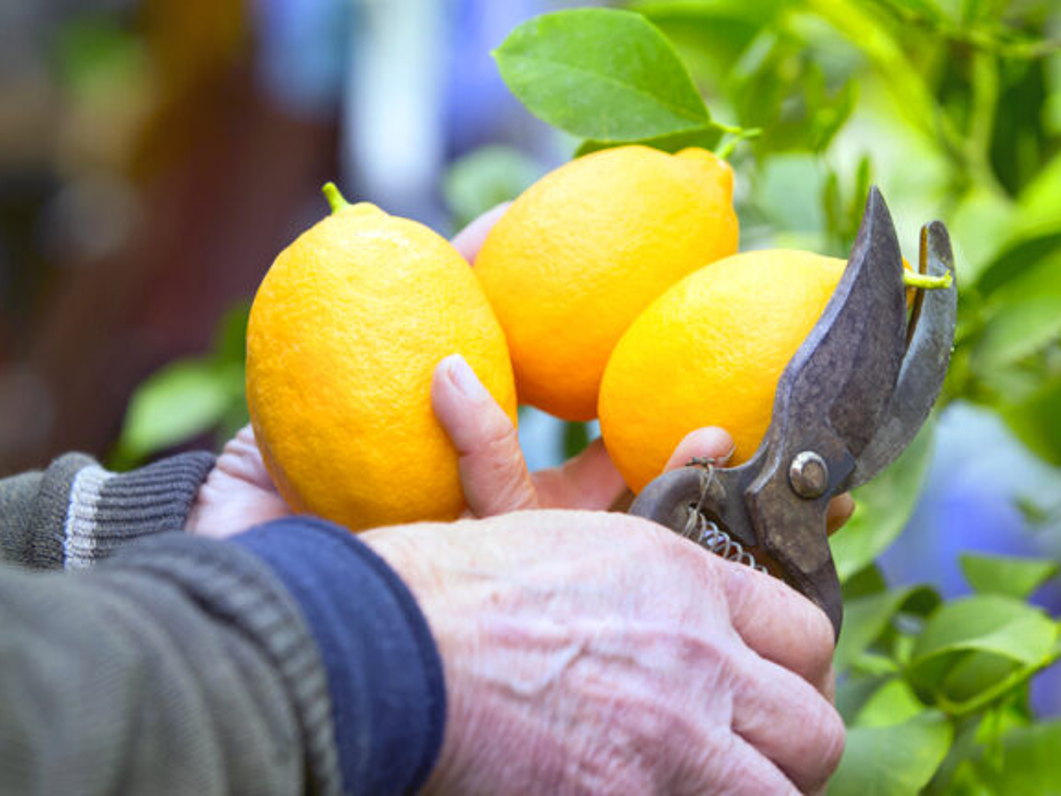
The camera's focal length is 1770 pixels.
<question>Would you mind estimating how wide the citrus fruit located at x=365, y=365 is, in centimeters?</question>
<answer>Approx. 6.6 cm</answer>
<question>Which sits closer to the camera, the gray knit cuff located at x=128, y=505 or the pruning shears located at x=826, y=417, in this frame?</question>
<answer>The pruning shears</answer>
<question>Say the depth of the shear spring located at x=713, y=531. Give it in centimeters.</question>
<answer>Approx. 45.3 cm</answer>
